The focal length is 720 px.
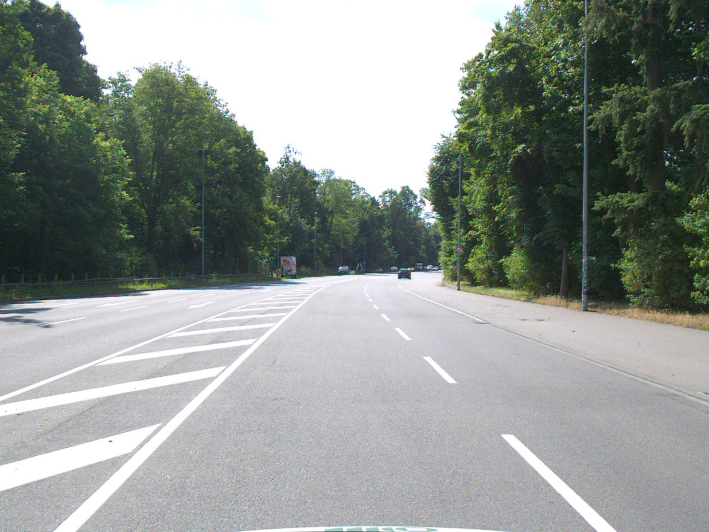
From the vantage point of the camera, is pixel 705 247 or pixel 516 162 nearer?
pixel 705 247

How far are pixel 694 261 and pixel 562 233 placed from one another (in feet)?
41.4

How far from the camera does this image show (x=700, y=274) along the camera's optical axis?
2061 cm

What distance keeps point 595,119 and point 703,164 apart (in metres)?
4.73

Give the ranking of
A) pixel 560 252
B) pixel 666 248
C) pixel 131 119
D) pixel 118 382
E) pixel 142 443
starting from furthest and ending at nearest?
1. pixel 131 119
2. pixel 560 252
3. pixel 666 248
4. pixel 118 382
5. pixel 142 443

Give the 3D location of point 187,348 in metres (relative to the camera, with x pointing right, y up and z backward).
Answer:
(-3.00, -1.42, -12.81)

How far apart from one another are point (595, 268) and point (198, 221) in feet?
140

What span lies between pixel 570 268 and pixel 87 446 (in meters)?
33.6

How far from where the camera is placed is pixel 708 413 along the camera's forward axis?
8027 mm

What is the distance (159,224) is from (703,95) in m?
47.2

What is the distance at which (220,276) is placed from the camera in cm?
6117

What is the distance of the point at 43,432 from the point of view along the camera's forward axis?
6416 mm

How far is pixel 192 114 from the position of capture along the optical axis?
2243 inches

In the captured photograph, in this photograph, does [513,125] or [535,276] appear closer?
[513,125]

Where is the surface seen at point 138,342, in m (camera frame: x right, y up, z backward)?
(-4.14, -1.40, -13.70)

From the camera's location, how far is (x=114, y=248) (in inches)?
2013

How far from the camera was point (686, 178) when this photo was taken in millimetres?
22058

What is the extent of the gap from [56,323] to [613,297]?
22.3 meters

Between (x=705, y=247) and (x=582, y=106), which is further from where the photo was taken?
(x=582, y=106)

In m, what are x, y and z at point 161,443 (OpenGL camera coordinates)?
(-1.68, -1.47, -6.21)

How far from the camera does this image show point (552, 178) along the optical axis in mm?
34247

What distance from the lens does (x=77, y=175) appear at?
1643 inches

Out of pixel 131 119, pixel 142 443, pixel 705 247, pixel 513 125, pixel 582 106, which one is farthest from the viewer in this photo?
pixel 131 119
